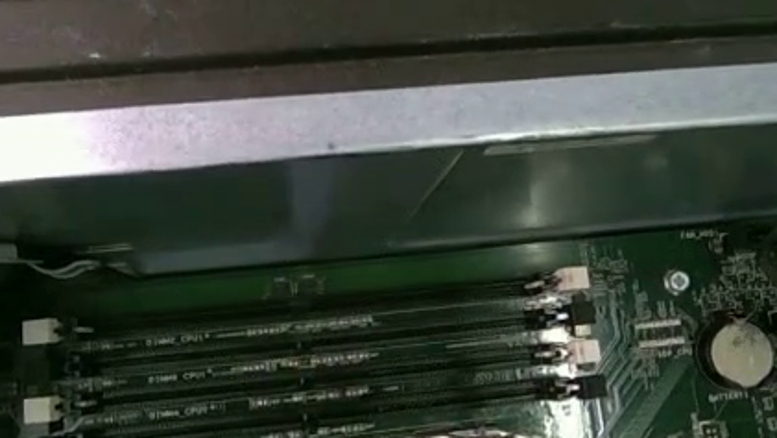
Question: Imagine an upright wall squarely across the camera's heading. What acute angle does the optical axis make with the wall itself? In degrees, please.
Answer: roughly 14°

